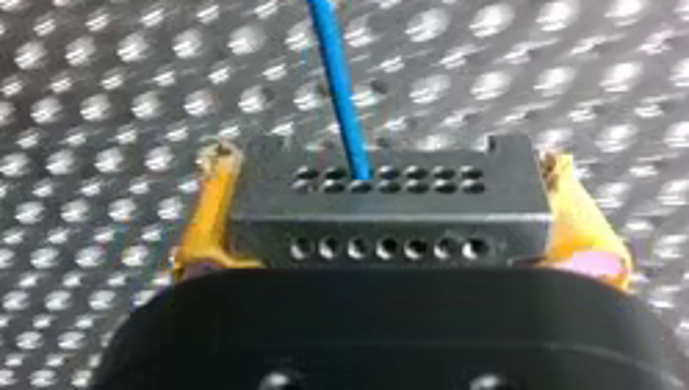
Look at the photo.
Operator: I need to know which is nearer the camera, the spot at pixel (527, 203) or the spot at pixel (100, 106).
a. the spot at pixel (527, 203)
b. the spot at pixel (100, 106)
Robot: a.
Operator: From this vantage point, how far off is the grey connector seen at (394, 211)?
a. 5.3 centimetres
b. 49.3 centimetres
c. 11.1 centimetres
d. 23.4 centimetres
Robot: c.
Operator: The spot at pixel (383, 325) vs the spot at pixel (280, 145): is the first one farther from the camera?
a. No
b. Yes
Robot: a.
Operator: What's nearer the camera in this picture, the spot at pixel (504, 291) or the spot at pixel (510, 217)?
a. the spot at pixel (504, 291)
b. the spot at pixel (510, 217)
Robot: a.
Operator: How far does the spot at pixel (643, 159) lie from the point of view of this shot?
a. 27.1 centimetres
b. 17.8 centimetres
c. 11.8 centimetres
Robot: a.
Operator: What distance is there between the spot at pixel (383, 325) and the grey connector seen at (394, 211)?
a. 0.8 centimetres
b. 2.1 centimetres
c. 1.3 centimetres
d. 3.6 centimetres
Robot: d.
Operator: I want to know how far the spot at pixel (504, 291) is from the spot at pixel (100, 106).
a. 24.9 centimetres
b. 39.6 centimetres
Robot: a.
Operator: If you stretched a string from the spot at pixel (643, 159) straight to the spot at pixel (510, 217), how long would it be?
a. 11.2 centimetres
b. 17.8 centimetres
Robot: b.
